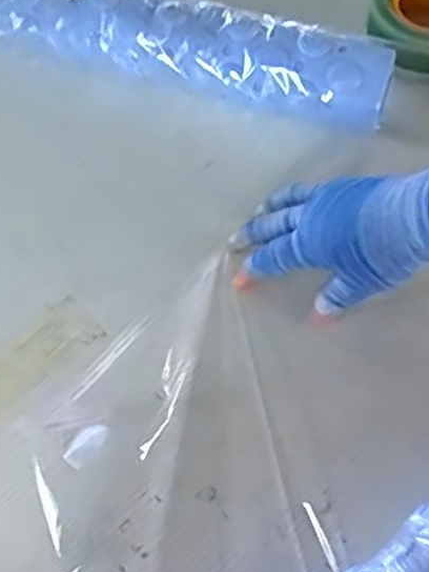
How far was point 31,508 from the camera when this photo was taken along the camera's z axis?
49.2 centimetres

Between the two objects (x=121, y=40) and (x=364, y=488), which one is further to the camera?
(x=121, y=40)

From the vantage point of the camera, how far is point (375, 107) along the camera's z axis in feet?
1.88

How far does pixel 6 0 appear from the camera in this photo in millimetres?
598

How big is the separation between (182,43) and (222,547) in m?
0.37

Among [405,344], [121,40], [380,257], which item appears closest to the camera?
[380,257]

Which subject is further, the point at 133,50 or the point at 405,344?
the point at 133,50

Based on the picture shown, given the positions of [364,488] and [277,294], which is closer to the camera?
[364,488]

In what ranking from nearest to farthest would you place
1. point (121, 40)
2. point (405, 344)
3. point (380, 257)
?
point (380, 257), point (405, 344), point (121, 40)

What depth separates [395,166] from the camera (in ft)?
1.99

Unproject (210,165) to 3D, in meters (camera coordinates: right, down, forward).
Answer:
(-0.003, -0.097, 0.605)

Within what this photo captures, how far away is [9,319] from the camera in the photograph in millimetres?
553

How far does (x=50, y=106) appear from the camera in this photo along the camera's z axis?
1.959ft

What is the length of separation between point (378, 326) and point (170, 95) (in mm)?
249

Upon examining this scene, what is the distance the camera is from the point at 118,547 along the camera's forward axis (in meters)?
0.48

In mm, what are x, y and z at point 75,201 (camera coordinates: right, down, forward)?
(-107, -65, 583)

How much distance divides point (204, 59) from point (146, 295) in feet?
0.62

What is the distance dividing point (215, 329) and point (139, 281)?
0.224 feet

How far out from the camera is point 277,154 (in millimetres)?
597

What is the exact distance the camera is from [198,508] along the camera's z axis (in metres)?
0.49

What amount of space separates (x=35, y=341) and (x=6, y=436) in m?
0.07

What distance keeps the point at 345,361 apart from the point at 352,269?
0.274ft

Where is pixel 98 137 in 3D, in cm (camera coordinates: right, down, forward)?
(-9.1, -11.7, 59.5)
